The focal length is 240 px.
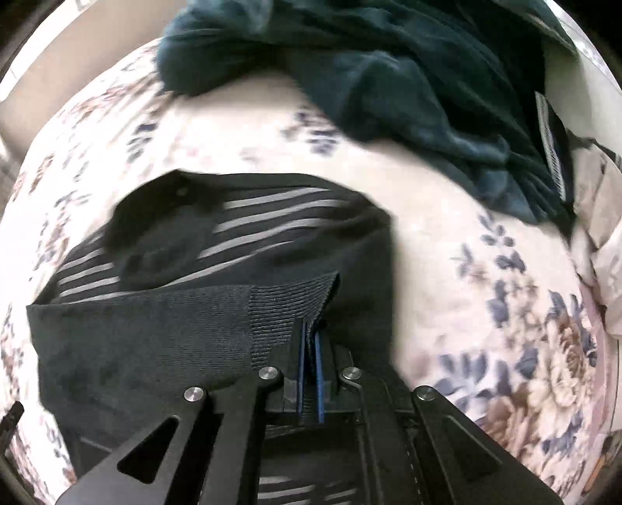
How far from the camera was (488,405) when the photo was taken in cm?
17.3

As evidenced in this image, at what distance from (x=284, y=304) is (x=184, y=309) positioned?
0.278 feet

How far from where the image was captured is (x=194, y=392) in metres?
0.064

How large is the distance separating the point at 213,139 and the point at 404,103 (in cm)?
24.5

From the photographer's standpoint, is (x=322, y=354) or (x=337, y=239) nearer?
(x=322, y=354)

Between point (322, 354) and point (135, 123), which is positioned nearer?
point (322, 354)

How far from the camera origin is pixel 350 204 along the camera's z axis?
21.7cm

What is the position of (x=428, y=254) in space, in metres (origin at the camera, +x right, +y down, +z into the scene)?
(0.124, -0.009, 0.227)

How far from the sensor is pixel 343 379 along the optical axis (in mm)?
76

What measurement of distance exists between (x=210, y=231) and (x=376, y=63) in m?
0.267

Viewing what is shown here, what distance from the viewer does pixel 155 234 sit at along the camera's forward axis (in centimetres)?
22.1

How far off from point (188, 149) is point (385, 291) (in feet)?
0.956

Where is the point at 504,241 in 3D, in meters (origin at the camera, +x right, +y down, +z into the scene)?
(0.258, -0.029, 0.237)

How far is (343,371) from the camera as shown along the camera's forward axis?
7.9cm

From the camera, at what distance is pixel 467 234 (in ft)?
0.772

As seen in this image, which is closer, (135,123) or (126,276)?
(126,276)

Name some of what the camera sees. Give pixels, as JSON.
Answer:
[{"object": "small garment", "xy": [217, 272]}]

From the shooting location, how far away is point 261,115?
28.0 cm
